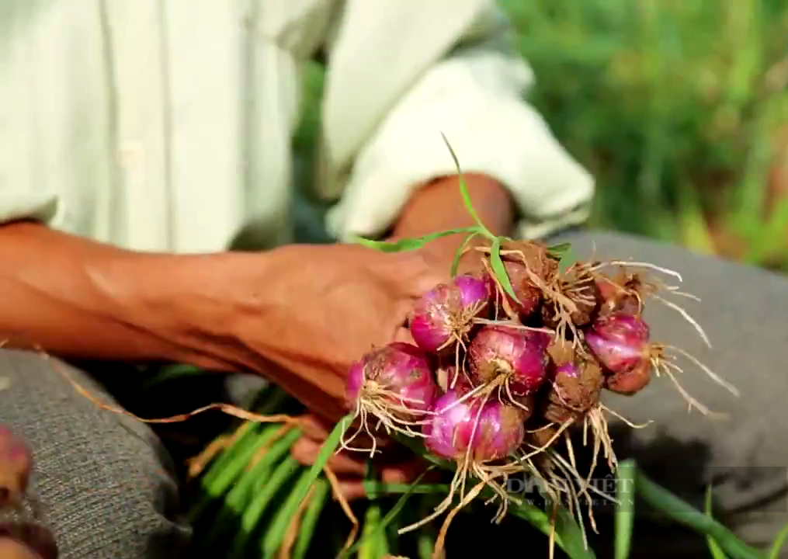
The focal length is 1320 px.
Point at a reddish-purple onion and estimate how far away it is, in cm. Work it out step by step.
Location: (462, 428)
Edges: (423, 426), (524, 431)
Span in pixels = √((524 - 423)² + (431 - 426)²) = 101 px
Actual span ≈ 3.3 cm
Depth = focal length · actual span / span in pixels = 1320 · 3.3 / 101 = 43.1 cm
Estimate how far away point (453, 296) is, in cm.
43.2
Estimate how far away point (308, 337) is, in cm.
47.7
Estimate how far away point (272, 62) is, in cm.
59.7
